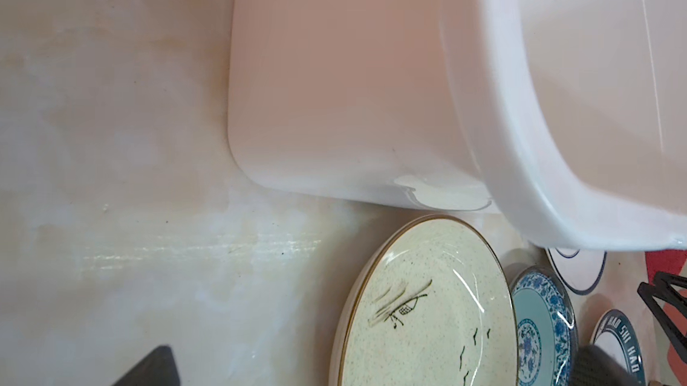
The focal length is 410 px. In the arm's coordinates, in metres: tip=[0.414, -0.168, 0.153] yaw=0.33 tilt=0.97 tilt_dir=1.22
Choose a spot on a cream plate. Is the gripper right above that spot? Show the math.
Cream plate: at (423, 368)
Where the gripper would land: (184, 299)
Error right in the picture ~ 0.161 m
Error up in the picture ~ -0.057 m
Picture right, in the arm's axes = (cos(yaw), sin(yaw)) = (cos(0.33), sin(0.33)) = (0.946, 0.324)
Picture up, in the arm's axes = (-sin(yaw), cos(yaw)) = (-0.324, 0.946)
Move = error right * picture right + error up * picture up = 0.161 * (0.946, 0.324) + (-0.057) * (-0.324, 0.946) = (0.171, -0.002) m
New position = tip + move = (0.414, -0.168) + (0.171, -0.002) = (0.585, -0.170) m
Distance to move = sqrt(0.171**2 + (-0.002)**2) = 0.171 m
Lined up (within 0.02 m)? 0.171 >= 0.02, so no
